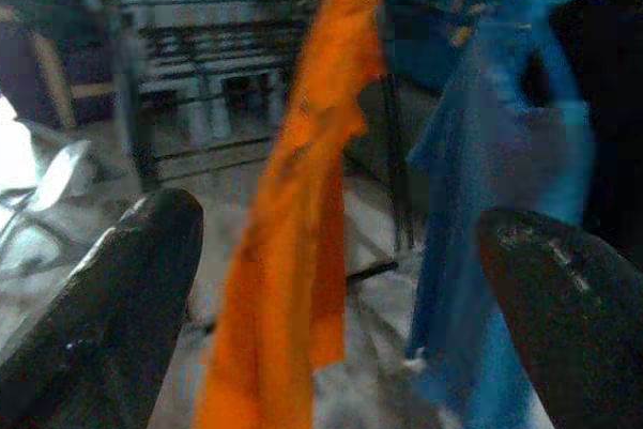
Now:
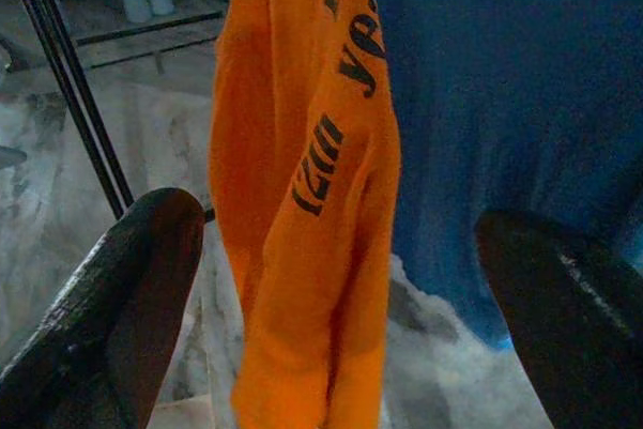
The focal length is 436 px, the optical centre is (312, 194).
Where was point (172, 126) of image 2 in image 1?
[222, 233]
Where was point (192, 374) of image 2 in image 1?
out of view
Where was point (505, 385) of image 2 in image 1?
out of view
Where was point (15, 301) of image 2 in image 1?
hidden
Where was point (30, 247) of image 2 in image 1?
hidden
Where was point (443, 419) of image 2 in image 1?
out of view
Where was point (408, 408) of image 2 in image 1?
out of view
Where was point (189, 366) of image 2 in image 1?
out of view
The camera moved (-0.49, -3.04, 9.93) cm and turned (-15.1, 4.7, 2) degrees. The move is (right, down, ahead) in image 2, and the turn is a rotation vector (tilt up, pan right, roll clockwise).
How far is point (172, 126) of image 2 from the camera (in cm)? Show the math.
Match in image 1: (222, 233)
Lens distortion: small
Corrected for the turn = (222, 233) rotated by (15.1, -4.7, -2) degrees = (182, 121)
Parallax in x = 182 - 172 = 10 px
Pixels from centre = 182 - 312 = -130 px
Depth = (focal length * move right - pixels from centre * move ahead) / parallax = (436 * (-0.49) - (-130) * 9.93) / 10 = (-213.64 - (-1290.9)) / 10 = 1077.26 / 10 = 107.7 cm
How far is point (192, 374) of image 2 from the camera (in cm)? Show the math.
Match in image 1: out of view, so can't triangulate
Estimated depth ~ 70.1 cm
